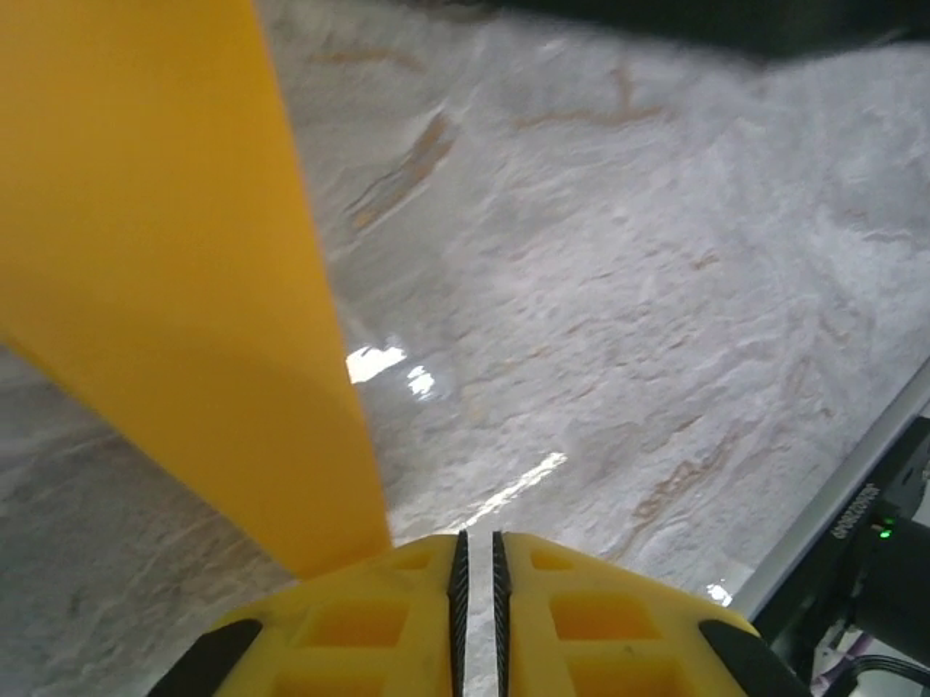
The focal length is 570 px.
How far apart sideways are the gripper tips and the orange sheet near column 160, row 262, and in what direction?
0.036 metres to the left
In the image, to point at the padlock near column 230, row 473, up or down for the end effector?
The camera can't see the padlock from here.
